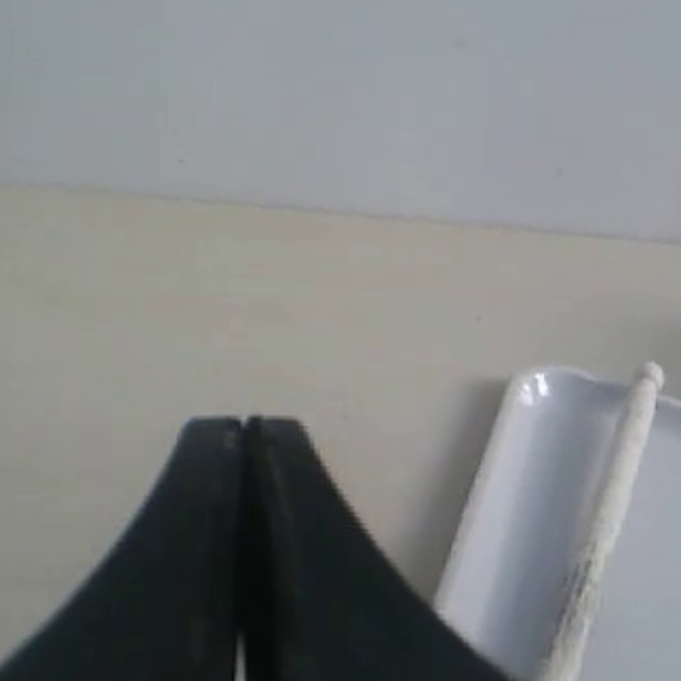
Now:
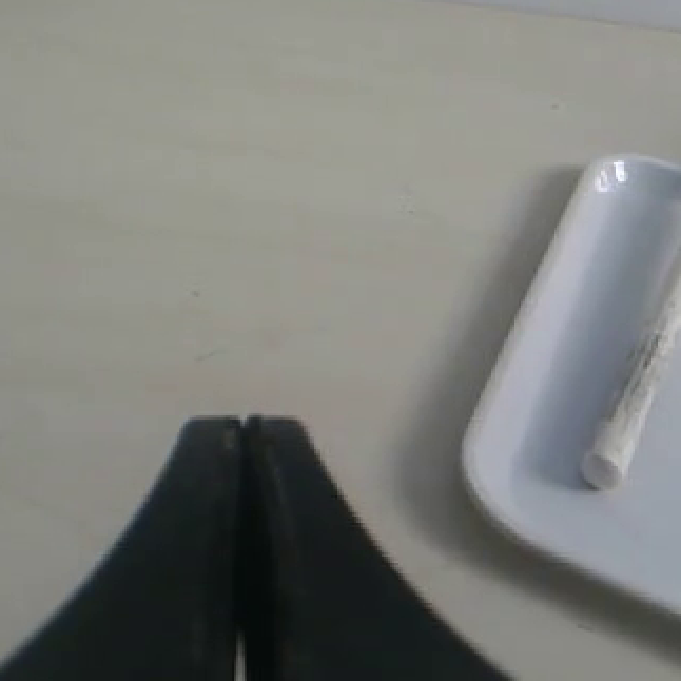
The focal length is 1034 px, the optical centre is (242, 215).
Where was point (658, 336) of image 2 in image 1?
[589, 561]
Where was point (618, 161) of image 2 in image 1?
[541, 373]
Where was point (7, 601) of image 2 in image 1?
out of view
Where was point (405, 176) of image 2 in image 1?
[337, 398]
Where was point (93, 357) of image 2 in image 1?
[26, 620]
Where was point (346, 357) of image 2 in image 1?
hidden
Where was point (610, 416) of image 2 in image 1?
[547, 653]
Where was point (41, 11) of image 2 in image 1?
out of view
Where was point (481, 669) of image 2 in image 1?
on the gripper
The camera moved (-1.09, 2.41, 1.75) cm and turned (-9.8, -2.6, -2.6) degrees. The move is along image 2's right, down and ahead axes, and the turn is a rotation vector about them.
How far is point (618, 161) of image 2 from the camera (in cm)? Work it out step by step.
Same point in image 1: (541, 373)
Lens distortion: small
With the camera's turn undone = (541, 373) rotated by (9.8, 2.6, 2.6) degrees = (585, 210)
Disparity in y = 210 - 161 = 49 px
Pixels from centre = 210 - 215 = -5 px
Depth = (focal length * move down - pixels from centre * move ahead) / disparity = (1034 * 2.41 - (-5) * 1.75) / 49 = (2491.94 - (-8.75)) / 49 = 2500.69 / 49 = 51.0 cm
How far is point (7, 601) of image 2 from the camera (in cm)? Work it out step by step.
Same point in image 1: out of view, so can't triangulate
Depth ~ 29.6 cm
